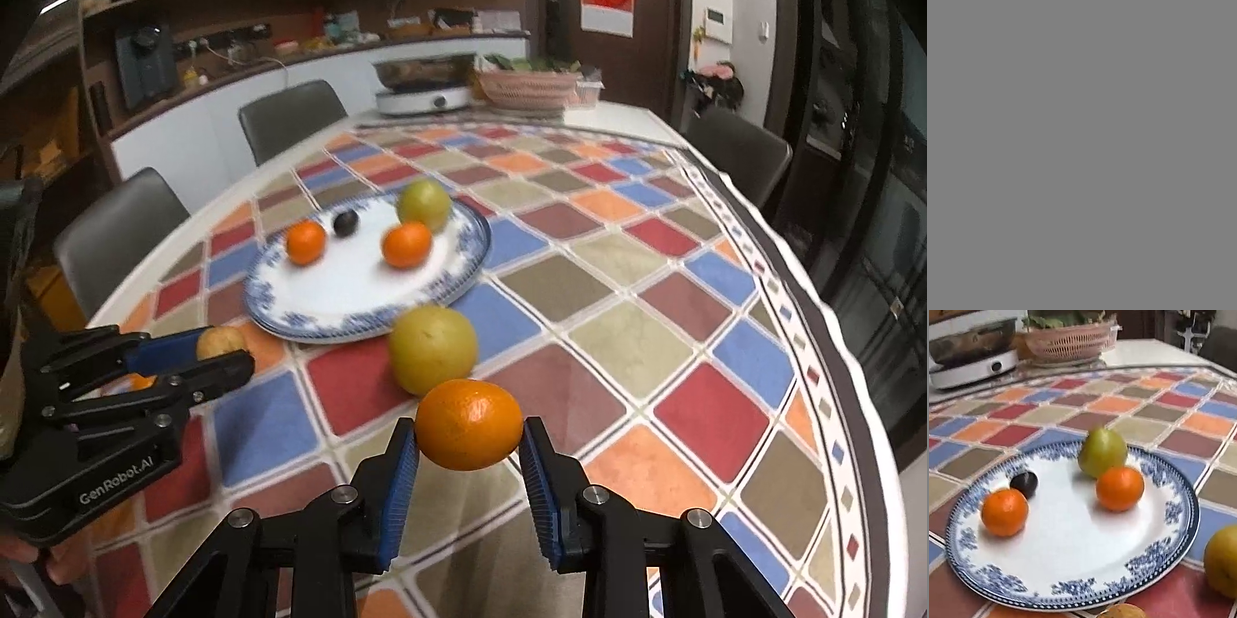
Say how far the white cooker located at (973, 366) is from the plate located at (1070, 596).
68.3 cm.
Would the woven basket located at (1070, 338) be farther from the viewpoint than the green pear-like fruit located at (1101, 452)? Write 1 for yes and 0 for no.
1
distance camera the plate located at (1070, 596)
18.3 cm.
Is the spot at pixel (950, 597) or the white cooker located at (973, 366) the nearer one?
The spot at pixel (950, 597).
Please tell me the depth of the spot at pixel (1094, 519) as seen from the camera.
25.9 cm.
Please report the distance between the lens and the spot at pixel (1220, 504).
26.8 cm.
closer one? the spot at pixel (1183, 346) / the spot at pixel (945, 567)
The spot at pixel (945, 567).
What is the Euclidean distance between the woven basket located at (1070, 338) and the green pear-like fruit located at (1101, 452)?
52.9 cm.
